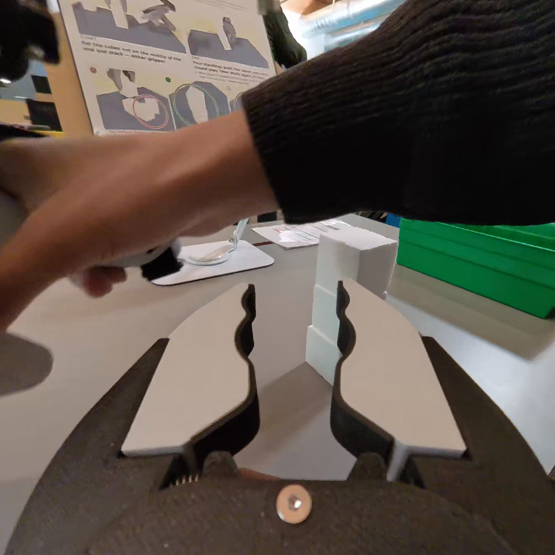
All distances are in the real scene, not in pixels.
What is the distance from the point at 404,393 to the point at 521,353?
385 mm

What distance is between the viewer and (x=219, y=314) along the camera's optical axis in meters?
0.10

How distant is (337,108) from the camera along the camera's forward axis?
0.413 feet

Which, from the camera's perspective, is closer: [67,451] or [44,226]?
[67,451]

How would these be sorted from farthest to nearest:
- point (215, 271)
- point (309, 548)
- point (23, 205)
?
1. point (215, 271)
2. point (23, 205)
3. point (309, 548)

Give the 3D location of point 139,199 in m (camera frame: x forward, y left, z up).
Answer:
(0.125, 0.054, 0.030)

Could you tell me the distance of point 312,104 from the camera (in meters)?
0.13

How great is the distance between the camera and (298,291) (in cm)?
47.8

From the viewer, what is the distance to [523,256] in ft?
1.33

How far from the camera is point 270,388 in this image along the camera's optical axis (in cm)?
28.3

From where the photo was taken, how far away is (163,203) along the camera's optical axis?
12.8 cm

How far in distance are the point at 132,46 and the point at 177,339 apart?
48.8cm

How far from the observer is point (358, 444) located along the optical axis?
0.07m

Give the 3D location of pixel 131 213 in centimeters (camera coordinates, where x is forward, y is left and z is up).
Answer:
(12.5, 5.7, 2.4)

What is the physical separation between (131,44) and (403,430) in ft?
1.78

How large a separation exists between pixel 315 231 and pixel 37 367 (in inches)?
27.99

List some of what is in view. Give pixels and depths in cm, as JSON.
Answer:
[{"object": "grey counter", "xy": [479, 336], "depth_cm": 36.4}]

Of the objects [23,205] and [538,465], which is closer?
[538,465]
